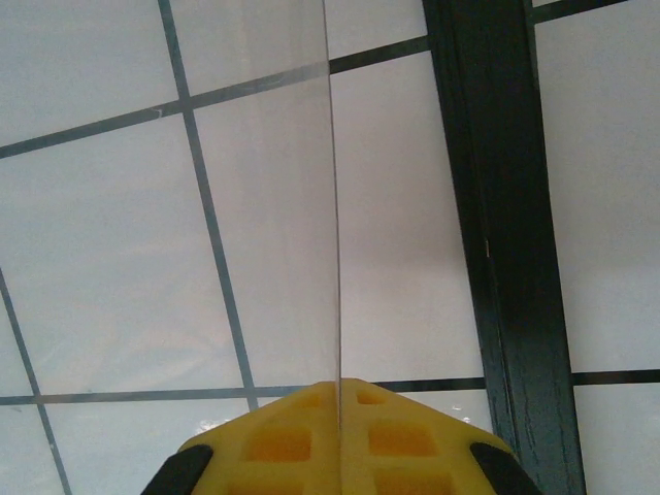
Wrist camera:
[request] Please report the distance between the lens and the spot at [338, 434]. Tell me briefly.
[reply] Approximately 0.066 m.
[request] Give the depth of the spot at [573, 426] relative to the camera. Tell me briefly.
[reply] Depth: 0.116 m.
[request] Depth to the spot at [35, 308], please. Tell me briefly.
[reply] I'd estimate 0.161 m.
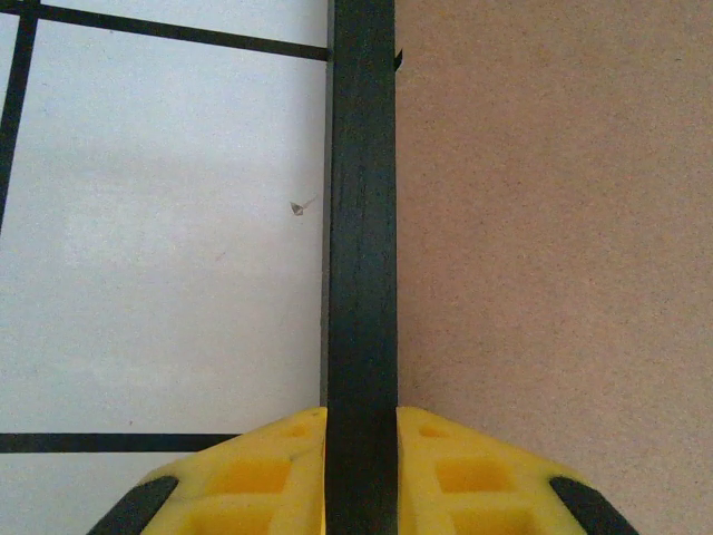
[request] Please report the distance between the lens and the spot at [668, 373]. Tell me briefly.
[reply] Approximately 0.123 m.
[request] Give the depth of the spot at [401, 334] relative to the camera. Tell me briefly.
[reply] Depth: 0.110 m.
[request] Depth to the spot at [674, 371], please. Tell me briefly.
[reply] I'd estimate 0.123 m.
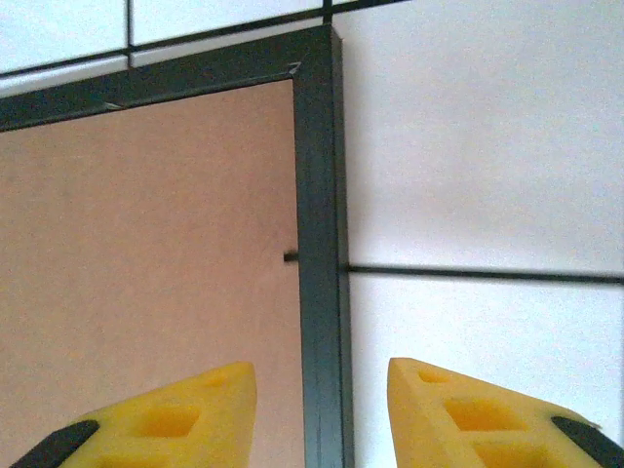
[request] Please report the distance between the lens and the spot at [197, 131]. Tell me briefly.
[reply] Approximately 0.168 m.
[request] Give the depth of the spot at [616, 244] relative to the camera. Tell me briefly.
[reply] Depth: 0.118 m.
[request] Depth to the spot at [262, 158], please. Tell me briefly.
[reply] I'd estimate 0.158 m.
